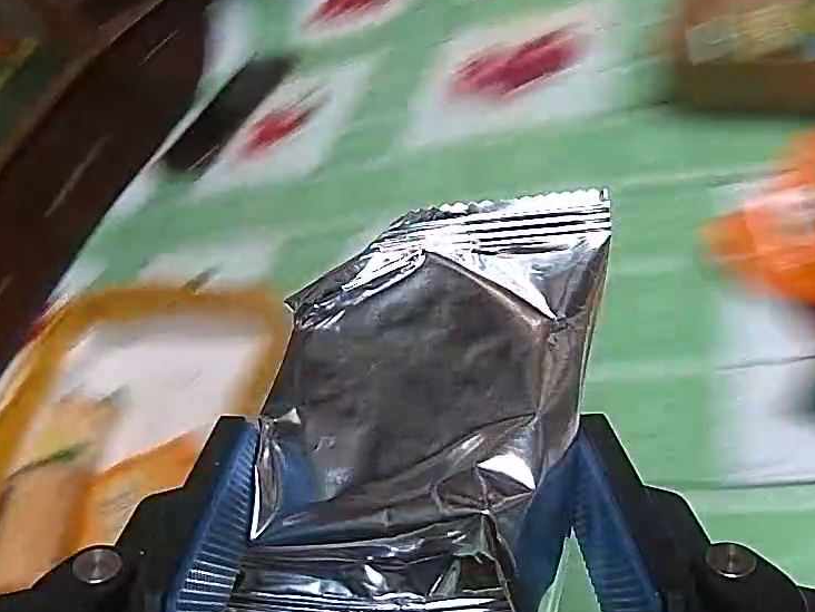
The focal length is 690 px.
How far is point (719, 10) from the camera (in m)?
0.352
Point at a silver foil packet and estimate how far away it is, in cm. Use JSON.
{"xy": [423, 404], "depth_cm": 11.5}
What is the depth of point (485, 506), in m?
0.103
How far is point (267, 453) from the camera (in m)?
0.114
